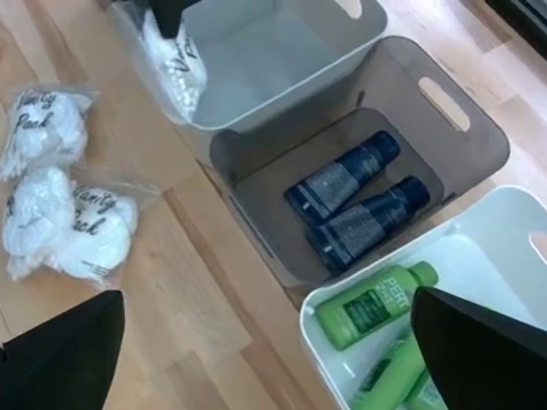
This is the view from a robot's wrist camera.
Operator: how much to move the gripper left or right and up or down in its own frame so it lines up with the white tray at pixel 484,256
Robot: Right by 200 mm, down by 88 mm.
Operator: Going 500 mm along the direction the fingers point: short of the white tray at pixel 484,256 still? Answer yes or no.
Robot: No.
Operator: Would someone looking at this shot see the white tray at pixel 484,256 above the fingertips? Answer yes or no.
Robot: Yes.
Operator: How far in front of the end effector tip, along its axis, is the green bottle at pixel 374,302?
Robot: ~198 mm.
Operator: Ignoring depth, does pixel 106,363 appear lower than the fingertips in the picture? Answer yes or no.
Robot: Yes.
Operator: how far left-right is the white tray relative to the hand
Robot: Right by 200 mm.
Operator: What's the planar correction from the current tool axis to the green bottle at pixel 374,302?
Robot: Right by 94 mm, down by 105 mm.
